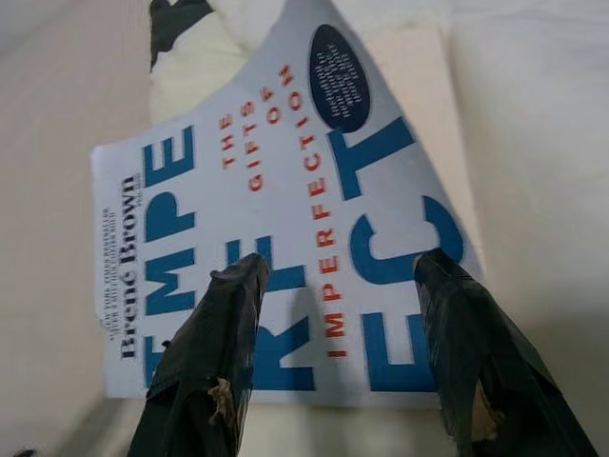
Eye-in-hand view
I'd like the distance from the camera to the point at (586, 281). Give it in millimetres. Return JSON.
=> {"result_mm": 94}
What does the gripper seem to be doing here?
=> Reaching for a book cover
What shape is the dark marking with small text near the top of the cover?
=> Oval
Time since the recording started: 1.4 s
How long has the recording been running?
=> The recording has been running for 1.4 seconds.
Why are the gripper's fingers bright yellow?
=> They're actually black
